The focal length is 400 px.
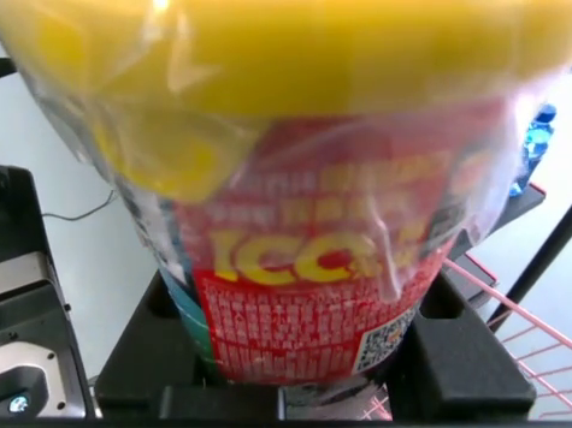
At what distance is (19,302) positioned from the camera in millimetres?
446

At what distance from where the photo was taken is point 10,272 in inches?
18.13

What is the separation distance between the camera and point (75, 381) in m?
0.411

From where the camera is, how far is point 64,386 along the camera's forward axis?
1.329 ft

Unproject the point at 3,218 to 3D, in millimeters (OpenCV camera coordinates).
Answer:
(-389, 6, 514)

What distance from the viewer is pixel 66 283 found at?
3.733 feet

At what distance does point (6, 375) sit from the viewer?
408 millimetres

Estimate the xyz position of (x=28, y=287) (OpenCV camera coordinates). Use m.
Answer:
(-0.312, 0.090, 0.455)

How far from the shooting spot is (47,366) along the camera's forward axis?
0.415 meters

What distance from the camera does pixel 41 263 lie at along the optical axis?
0.480m

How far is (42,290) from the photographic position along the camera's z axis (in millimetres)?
460
